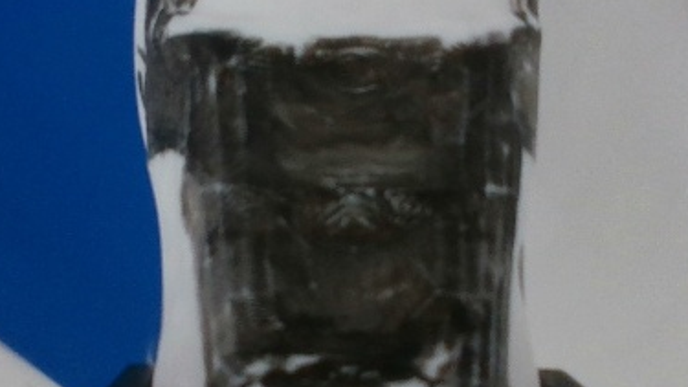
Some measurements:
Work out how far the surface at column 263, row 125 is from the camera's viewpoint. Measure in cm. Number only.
9
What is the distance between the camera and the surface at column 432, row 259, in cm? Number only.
10
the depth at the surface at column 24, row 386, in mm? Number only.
209
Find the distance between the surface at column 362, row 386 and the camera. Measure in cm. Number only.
9
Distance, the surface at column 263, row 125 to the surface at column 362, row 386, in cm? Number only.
3
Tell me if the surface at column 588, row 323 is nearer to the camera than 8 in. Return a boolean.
false
